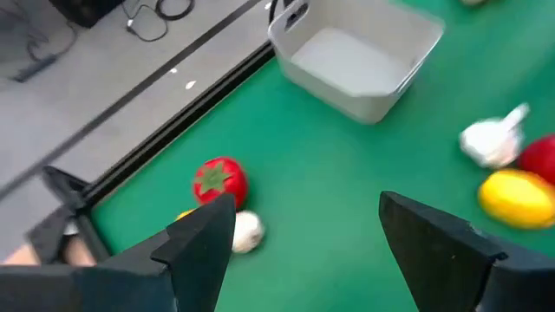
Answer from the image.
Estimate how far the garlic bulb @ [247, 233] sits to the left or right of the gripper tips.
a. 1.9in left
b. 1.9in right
a
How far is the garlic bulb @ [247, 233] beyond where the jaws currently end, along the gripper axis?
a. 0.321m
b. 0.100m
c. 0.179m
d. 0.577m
c
